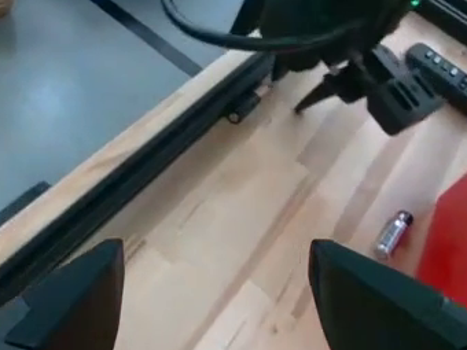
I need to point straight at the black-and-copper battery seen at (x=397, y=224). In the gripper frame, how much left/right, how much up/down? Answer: 6.2 inches right, then 3.6 inches down.
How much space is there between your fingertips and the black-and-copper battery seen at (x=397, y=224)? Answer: 11.3 inches.
